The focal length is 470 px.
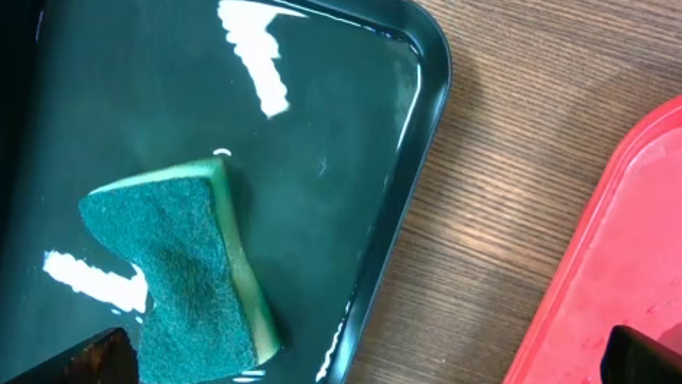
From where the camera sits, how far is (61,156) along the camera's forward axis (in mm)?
226

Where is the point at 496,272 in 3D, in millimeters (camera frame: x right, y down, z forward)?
(69, 36, 205)

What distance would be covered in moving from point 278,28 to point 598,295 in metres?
0.180

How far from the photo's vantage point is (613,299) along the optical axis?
0.196m

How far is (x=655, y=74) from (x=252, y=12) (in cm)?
16.9

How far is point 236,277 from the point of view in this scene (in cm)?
20.5

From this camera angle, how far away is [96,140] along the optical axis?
0.222 meters

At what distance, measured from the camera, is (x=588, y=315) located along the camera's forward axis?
0.199 metres

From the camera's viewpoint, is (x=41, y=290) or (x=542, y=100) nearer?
(x=542, y=100)

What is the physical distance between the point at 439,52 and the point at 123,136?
14.6 cm

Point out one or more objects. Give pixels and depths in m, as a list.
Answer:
- green sponge [190, 273]: 0.196 m

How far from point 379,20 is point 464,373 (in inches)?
6.39

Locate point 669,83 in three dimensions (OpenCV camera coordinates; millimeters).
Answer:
(134, -45, 181)

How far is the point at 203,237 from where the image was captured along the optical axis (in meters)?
0.193

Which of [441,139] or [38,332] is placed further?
[38,332]

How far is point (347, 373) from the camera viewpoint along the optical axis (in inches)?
8.65

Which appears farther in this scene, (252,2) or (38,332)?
(38,332)

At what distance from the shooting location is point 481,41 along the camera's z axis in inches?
7.49
